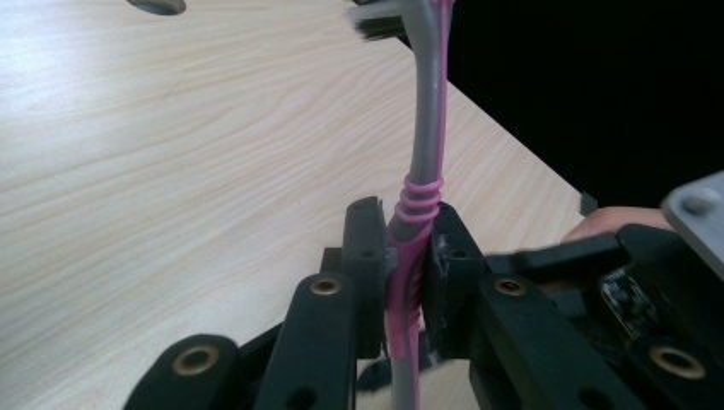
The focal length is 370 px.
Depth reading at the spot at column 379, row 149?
~33.0 centimeters
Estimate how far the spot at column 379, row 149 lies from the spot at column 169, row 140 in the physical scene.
~16.8 centimeters
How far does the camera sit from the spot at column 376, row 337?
~7.9 centimeters
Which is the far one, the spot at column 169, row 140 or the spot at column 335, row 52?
The spot at column 335, row 52
